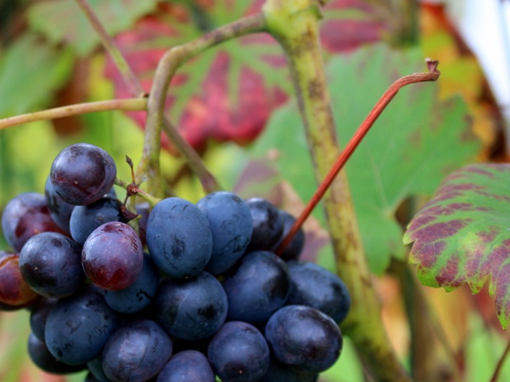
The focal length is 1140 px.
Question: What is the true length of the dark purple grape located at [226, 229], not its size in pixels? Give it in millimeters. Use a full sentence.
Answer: A ruler laid along the dark purple grape located at [226, 229] would read about 18 millimeters.

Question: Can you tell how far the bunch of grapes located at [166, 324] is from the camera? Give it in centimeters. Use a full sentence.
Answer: The bunch of grapes located at [166, 324] is at a depth of 26.8 centimeters.

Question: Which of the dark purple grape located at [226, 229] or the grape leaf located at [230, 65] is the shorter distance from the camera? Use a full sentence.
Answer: Between the dark purple grape located at [226, 229] and the grape leaf located at [230, 65], the one closer to the camera is the dark purple grape.

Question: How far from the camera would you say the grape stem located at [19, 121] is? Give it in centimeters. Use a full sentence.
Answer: The camera is separated from the grape stem located at [19, 121] by 27.4 centimeters.

